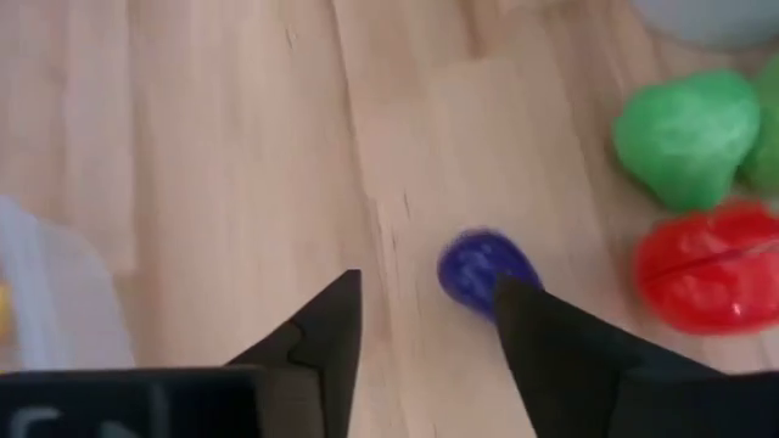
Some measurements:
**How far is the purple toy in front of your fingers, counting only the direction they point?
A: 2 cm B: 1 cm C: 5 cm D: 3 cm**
C

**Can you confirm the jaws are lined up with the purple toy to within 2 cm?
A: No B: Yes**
A

